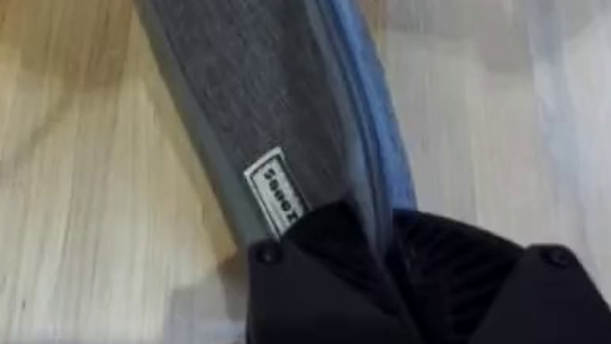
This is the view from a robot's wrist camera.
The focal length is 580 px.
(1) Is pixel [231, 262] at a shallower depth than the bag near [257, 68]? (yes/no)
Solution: no
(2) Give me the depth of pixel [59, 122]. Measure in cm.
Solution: 24.9 centimeters
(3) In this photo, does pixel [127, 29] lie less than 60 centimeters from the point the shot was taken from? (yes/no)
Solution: yes
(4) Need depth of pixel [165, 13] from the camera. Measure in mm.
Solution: 239 millimeters
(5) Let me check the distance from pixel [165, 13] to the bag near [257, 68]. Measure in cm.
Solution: 5.4 centimeters
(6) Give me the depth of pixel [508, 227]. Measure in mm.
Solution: 309 millimeters
